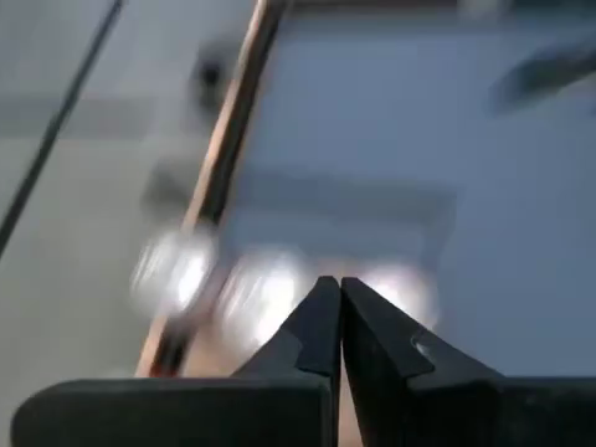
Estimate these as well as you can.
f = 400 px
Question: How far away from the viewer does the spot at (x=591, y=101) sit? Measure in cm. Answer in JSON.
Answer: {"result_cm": 42.4}

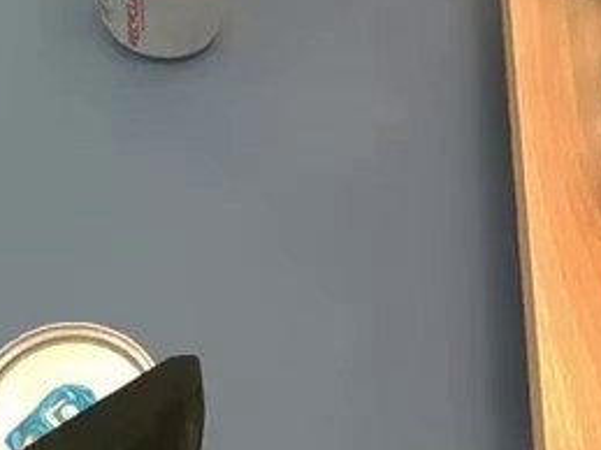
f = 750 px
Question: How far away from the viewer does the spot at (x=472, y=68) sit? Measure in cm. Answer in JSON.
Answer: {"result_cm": 47.6}

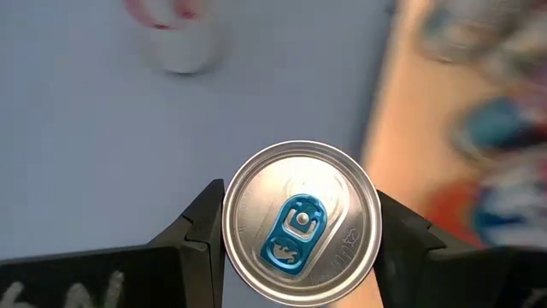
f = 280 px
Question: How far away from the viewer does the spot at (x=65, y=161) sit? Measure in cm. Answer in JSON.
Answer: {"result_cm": 25.7}

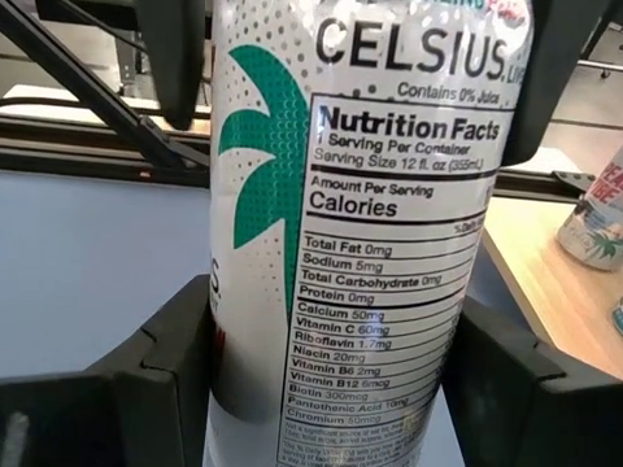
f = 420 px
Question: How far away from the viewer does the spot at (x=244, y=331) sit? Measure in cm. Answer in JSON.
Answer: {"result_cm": 7.7}

